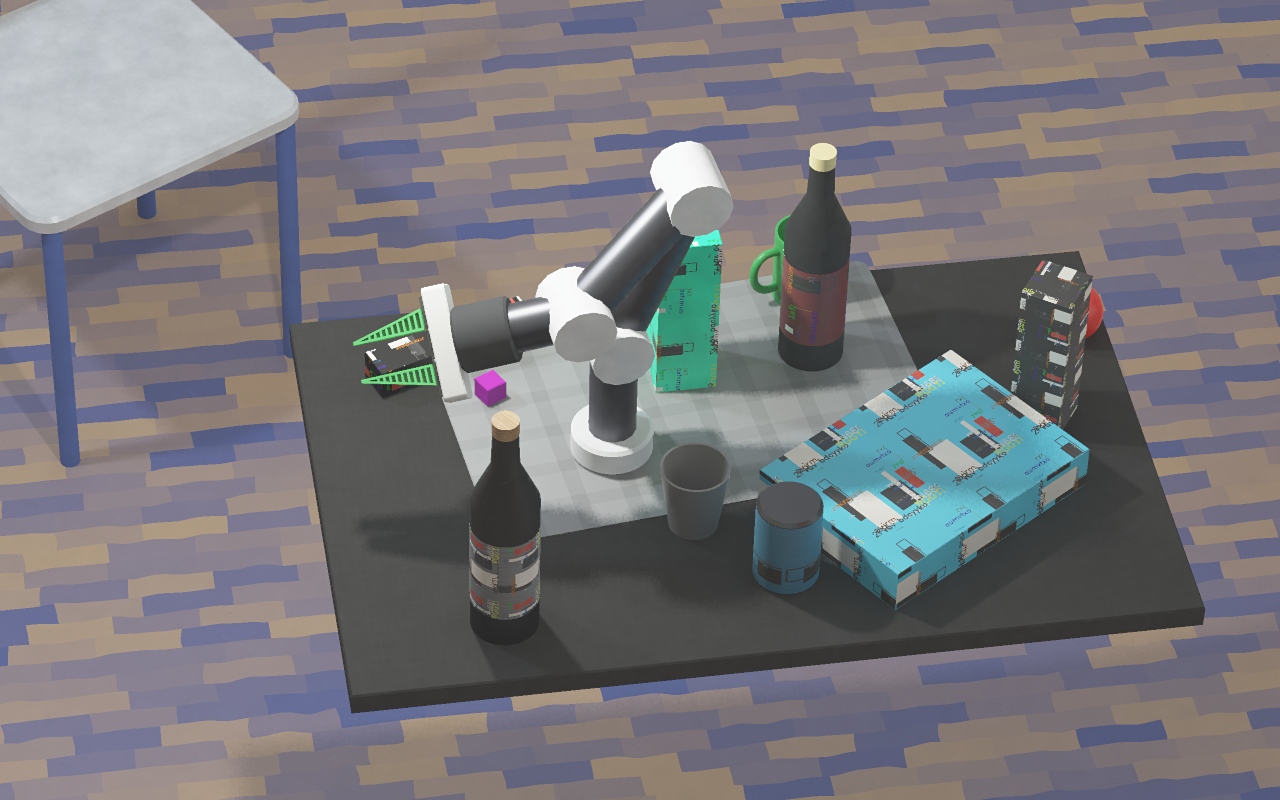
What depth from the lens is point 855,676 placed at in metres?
6.271

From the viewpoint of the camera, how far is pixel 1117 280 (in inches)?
270.53

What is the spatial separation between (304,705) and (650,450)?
1.083 meters

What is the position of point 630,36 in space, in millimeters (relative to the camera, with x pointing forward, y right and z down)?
(7264, -15, -566)

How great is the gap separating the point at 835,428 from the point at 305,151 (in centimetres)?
196.4

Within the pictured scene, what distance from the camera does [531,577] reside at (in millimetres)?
5029

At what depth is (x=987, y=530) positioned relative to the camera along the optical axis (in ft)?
17.007

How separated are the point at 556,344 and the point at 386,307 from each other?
1.770m

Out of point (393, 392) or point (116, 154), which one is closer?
point (393, 392)

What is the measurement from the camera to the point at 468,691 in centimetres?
504.5

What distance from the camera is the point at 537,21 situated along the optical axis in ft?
23.904

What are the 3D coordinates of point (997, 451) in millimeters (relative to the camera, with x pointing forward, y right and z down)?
(5242, 402, 58)

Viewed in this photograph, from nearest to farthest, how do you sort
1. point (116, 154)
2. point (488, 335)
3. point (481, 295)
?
point (488, 335), point (116, 154), point (481, 295)

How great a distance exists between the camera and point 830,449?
206.22 inches

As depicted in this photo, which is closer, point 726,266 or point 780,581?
point 780,581

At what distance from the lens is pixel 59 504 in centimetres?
647.6

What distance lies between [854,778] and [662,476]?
3.587ft
